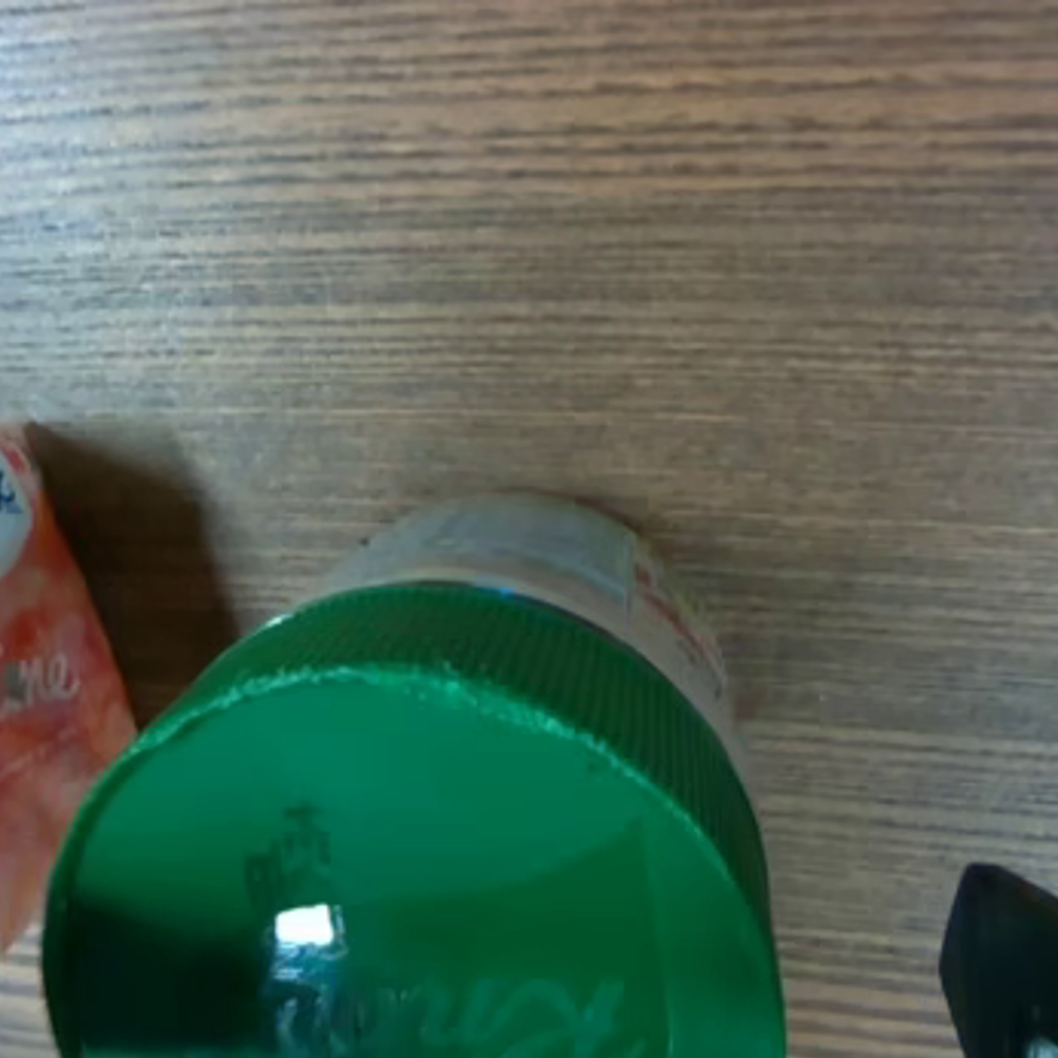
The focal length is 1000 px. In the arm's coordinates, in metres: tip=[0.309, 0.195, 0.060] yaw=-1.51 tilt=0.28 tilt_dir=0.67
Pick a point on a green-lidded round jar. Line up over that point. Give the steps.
Green-lidded round jar: at (411, 882)
Spot straight below the gripper: (465, 912)
Gap right in the image ~ -0.002 m
Gap up in the image ~ 0.010 m
Image right, in the arm's axes = (cos(yaw), sin(yaw)) = (cos(-1.51), sin(-1.51)) = (0.061, -0.998)
Image up, in the arm's axes = (-sin(yaw), cos(yaw)) = (0.998, 0.061)
Move = gap right * image right + gap up * image up = -0.002 * (0.061, -0.998) + 0.010 * (0.998, 0.061) = (0.010, 0.003) m
Target = tip + move = (0.309, 0.195) + (0.010, 0.003) = (0.319, 0.198) m
Length of the move = sqrt(0.010**2 + 0.003**2) = 0.010 m
Lined up to begin with (within 0.02 m)? 0.010 < 0.02, so yes
